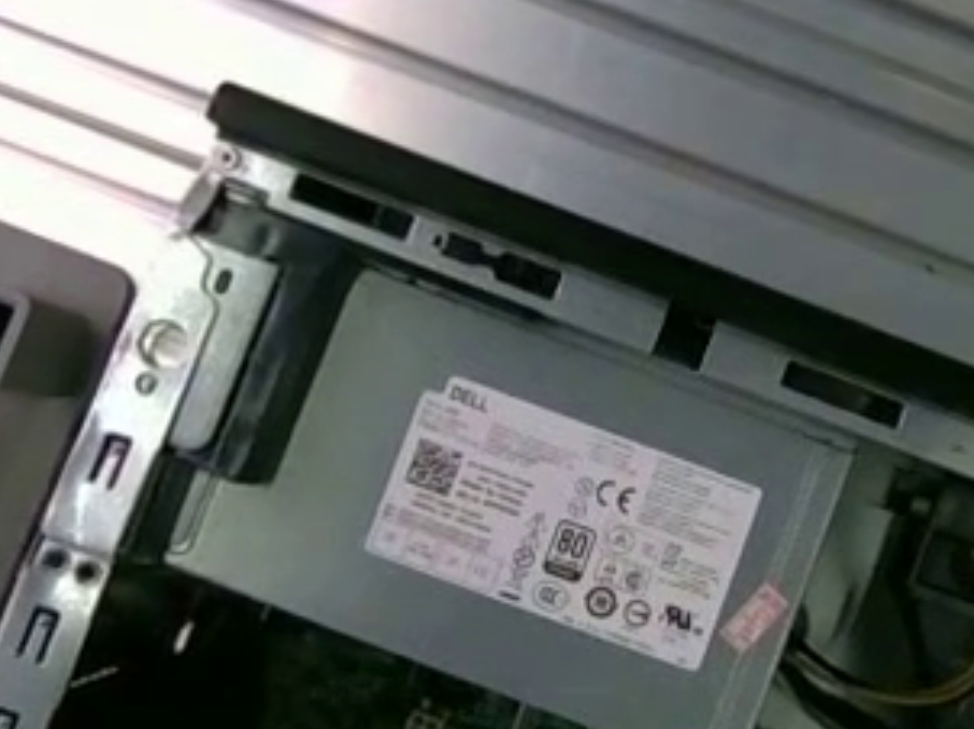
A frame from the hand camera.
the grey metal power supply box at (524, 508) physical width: 0.08 m
